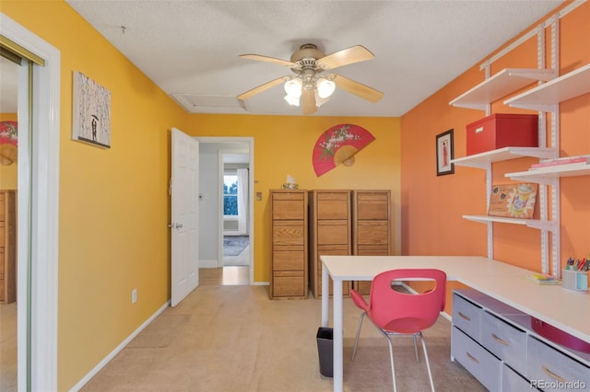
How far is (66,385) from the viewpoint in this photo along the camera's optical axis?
1714 mm

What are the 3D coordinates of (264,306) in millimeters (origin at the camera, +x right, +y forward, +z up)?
(-347, 3215, -1247)

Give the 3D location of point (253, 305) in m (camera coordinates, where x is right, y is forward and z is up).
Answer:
(-0.47, 3.27, -1.25)

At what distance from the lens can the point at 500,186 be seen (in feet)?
7.09

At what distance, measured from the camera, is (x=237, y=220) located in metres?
8.80

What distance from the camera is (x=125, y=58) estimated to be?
2.34 meters

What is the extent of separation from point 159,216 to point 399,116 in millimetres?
3350

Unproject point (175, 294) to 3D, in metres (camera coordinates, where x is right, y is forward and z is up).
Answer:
(-1.32, 3.18, -1.09)

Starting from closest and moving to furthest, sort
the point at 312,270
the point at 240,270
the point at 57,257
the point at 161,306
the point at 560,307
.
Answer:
the point at 560,307, the point at 57,257, the point at 161,306, the point at 312,270, the point at 240,270

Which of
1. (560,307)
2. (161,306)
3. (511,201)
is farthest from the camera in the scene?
(161,306)

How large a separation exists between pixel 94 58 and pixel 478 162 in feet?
9.48

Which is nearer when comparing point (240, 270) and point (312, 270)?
point (312, 270)

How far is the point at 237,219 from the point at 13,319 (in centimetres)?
733

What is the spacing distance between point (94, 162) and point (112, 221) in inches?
18.5

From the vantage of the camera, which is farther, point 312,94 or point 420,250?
point 420,250

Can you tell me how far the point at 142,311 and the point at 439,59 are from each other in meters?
3.40

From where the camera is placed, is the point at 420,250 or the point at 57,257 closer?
the point at 57,257

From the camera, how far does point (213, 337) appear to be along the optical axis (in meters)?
2.50

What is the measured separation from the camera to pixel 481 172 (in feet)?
7.83

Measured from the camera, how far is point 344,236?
11.5 feet

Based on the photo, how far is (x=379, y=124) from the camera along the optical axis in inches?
160

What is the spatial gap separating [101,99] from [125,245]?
3.73 ft

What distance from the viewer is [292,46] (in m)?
2.14
